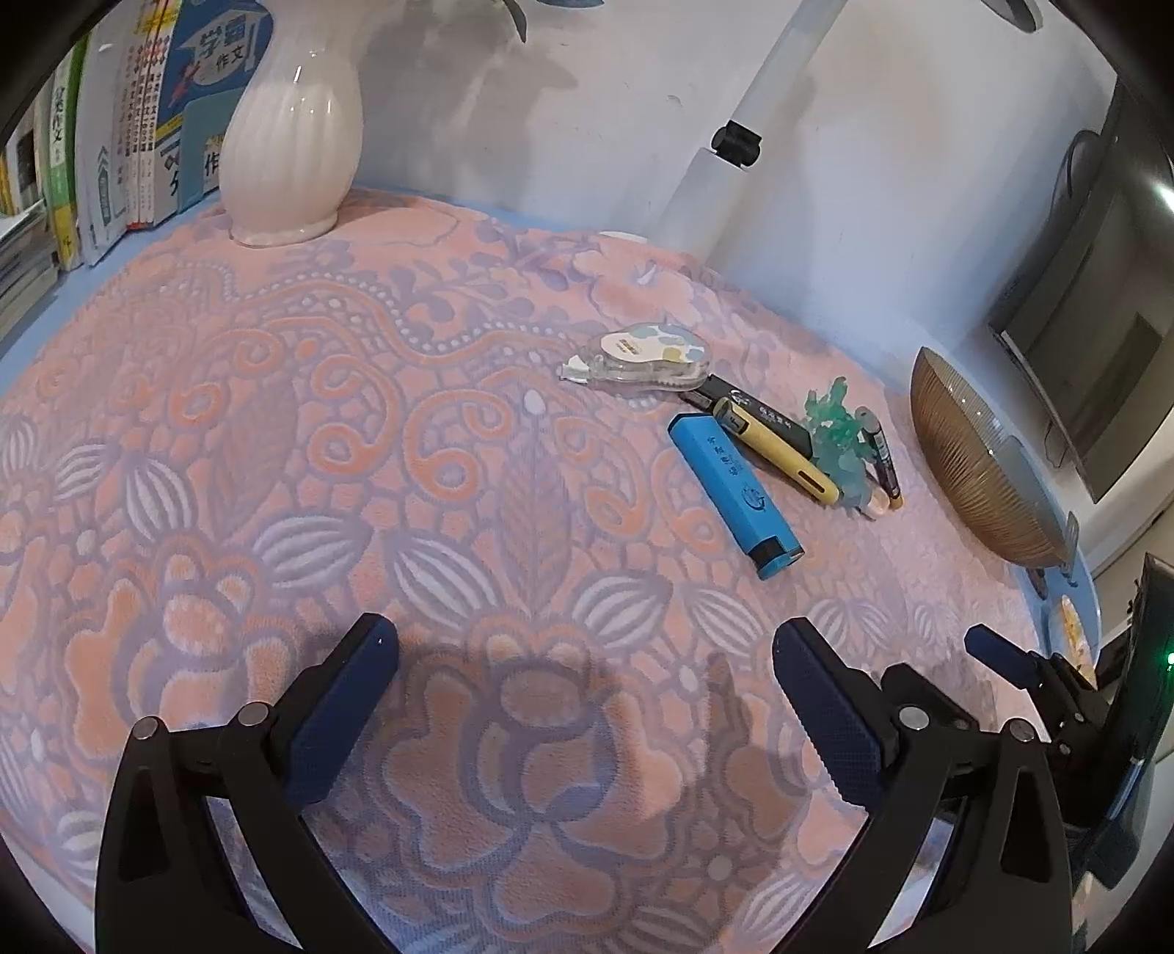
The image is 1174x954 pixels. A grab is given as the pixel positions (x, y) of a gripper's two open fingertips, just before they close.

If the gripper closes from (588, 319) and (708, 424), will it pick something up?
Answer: No

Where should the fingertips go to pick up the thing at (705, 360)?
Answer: [[589, 321], [634, 409]]

